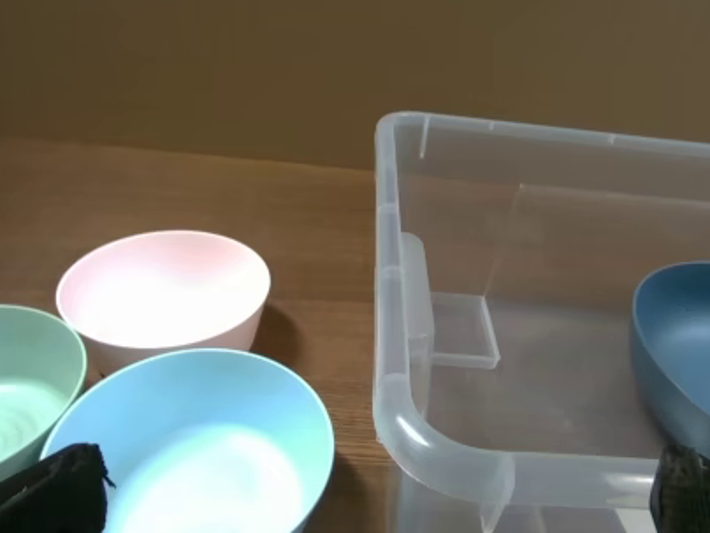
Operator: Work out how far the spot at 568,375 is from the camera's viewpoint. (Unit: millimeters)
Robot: Roughly 363 mm from the viewpoint.
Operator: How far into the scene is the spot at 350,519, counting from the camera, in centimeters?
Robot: Maybe 27.0 cm.
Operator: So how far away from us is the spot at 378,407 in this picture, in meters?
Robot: The depth is 0.158 m.
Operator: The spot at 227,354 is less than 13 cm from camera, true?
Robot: No
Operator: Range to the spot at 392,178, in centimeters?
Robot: Looks like 27.8 cm.
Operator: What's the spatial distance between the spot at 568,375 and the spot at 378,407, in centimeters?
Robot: Best guess: 24.6 cm.
